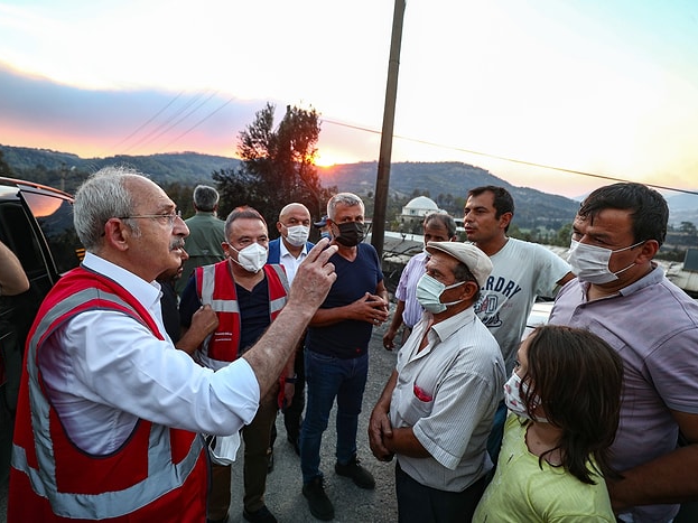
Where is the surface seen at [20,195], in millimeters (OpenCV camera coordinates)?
(-2751, -554, 2942)

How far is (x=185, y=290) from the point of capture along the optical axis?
2396 mm

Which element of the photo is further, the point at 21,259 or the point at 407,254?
the point at 407,254

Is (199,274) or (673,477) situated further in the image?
(199,274)

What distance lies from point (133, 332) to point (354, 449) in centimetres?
243

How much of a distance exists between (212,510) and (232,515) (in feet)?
0.71

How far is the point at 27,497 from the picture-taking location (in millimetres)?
1176

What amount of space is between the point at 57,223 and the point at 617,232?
439cm

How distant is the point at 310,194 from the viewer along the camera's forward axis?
86.0 ft

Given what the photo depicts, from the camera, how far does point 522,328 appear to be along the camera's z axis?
105 inches

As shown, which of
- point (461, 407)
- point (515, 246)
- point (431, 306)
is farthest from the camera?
point (515, 246)

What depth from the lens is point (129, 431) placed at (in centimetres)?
111

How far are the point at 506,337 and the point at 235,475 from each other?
7.84 ft

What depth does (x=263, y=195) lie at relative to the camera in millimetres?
27396

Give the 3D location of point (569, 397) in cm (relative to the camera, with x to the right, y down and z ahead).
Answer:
(77, 47, 124)

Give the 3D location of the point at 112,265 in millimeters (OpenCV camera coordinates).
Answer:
(-804, 15, 1198)

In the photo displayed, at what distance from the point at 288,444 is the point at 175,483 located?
231 cm

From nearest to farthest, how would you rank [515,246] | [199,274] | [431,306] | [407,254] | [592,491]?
[592,491], [431,306], [199,274], [515,246], [407,254]

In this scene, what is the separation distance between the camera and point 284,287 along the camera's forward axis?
8.27ft

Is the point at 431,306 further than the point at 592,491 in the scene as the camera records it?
Yes

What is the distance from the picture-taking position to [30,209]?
3.03 m

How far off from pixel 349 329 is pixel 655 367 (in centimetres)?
175

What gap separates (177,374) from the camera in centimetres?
102
